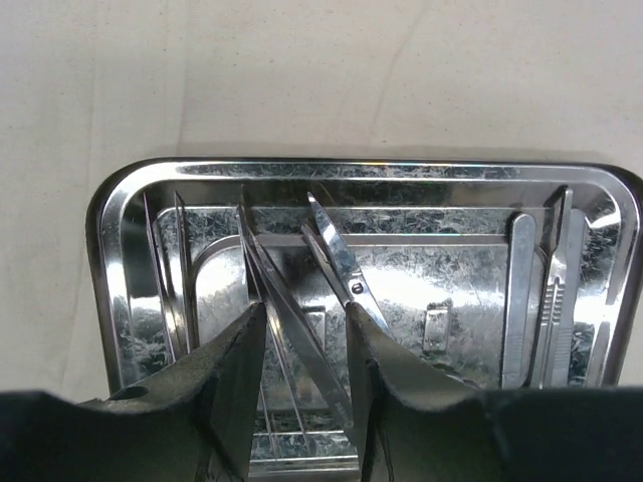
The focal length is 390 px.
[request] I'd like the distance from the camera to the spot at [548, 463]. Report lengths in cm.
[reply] Looks like 3.0 cm.
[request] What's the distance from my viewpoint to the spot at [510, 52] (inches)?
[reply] 6.3 in or so.
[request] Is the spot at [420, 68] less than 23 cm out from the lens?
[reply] Yep.
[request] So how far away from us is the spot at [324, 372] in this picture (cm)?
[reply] Estimated at 19.2 cm.
